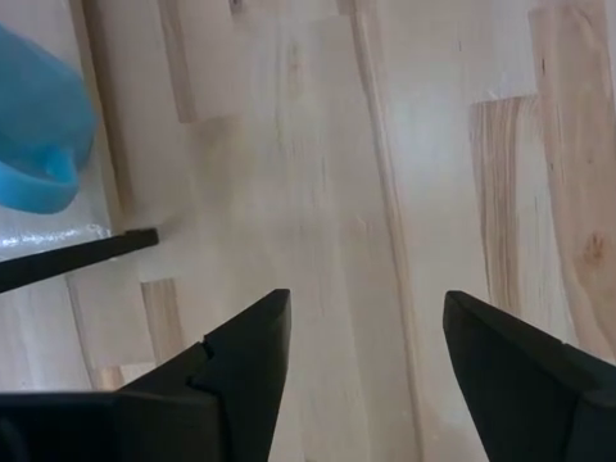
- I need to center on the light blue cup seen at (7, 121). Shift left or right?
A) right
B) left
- B) left
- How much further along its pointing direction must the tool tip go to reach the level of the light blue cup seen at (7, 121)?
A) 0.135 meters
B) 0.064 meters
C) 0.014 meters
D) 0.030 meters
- B) 0.064 meters
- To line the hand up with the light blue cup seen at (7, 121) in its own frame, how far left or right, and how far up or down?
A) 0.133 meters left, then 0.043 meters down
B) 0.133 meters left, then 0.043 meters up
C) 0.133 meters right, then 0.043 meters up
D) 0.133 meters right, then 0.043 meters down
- B) 0.133 meters left, then 0.043 meters up
